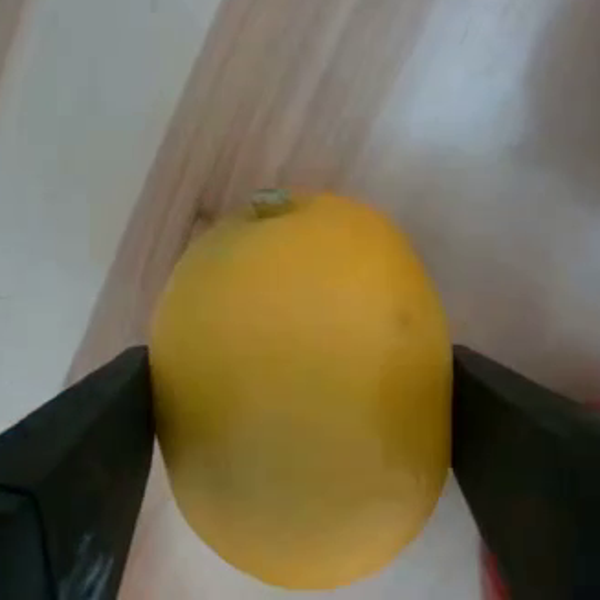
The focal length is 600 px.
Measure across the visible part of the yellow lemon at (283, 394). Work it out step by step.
Real size ~ 4.7 cm
Edges: (155, 406), (450, 379)
Apparent size = sqrt((450 - 155)**2 + (406 - 379)**2) = 296 px
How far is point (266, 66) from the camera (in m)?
0.118
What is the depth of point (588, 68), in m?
0.117
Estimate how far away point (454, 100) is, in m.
0.119
